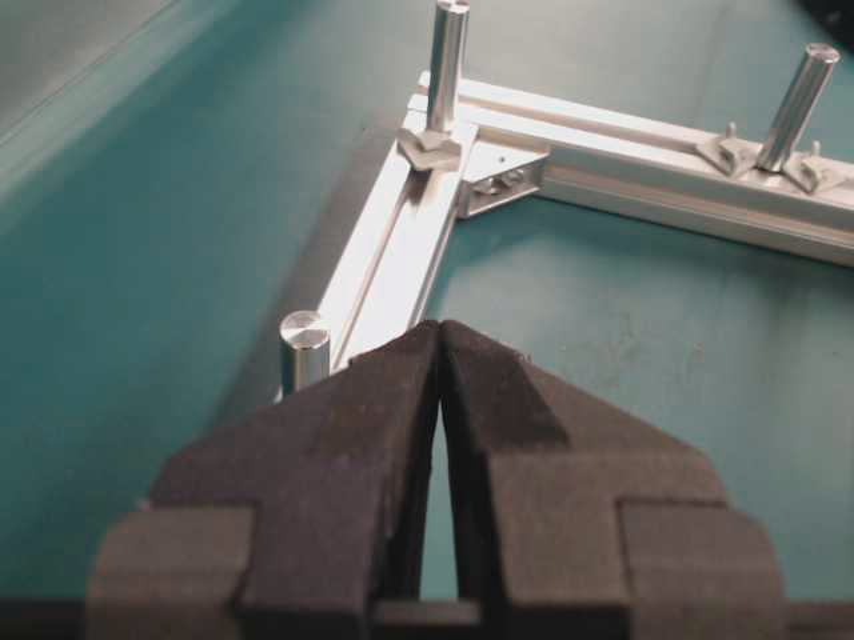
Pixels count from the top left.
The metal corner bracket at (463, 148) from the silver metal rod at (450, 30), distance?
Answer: 5 centimeters
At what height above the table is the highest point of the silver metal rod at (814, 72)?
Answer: 8 centimeters
